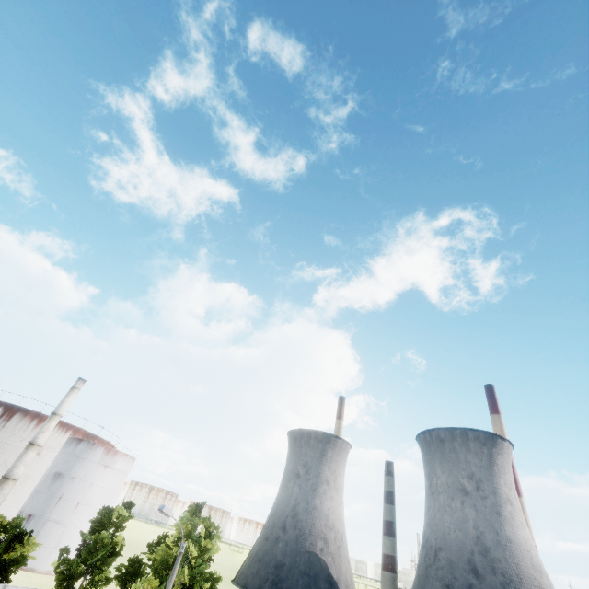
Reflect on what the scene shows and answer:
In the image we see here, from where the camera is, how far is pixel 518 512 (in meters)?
68.8

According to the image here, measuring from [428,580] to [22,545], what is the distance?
77481 millimetres

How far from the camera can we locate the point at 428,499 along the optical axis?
77.2 meters

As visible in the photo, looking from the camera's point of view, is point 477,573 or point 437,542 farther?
point 437,542

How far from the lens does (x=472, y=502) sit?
226ft

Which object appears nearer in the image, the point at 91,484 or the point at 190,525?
the point at 190,525

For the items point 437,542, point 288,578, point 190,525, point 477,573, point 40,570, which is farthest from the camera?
point 288,578

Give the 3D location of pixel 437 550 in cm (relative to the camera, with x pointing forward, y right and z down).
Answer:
(6662, 3238, 5798)

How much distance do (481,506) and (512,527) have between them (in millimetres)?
6364

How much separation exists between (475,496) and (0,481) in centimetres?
9207

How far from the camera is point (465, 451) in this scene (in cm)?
7612

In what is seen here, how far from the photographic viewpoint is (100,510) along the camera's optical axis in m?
27.5

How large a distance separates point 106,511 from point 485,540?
7606cm

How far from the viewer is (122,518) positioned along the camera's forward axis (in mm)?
27578

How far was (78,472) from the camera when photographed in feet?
165

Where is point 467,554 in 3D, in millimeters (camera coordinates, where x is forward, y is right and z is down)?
(62562, 36853, 55231)

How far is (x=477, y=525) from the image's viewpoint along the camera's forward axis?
216 ft

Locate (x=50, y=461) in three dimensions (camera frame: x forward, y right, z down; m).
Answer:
(74.00, -61.40, 41.97)

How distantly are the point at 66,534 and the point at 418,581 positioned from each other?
72653 mm

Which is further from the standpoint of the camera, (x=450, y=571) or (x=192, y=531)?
(x=450, y=571)

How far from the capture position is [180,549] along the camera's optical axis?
16.7 metres

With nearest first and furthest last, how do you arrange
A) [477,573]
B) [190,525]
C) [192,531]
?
[192,531]
[190,525]
[477,573]

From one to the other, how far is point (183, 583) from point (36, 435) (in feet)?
147
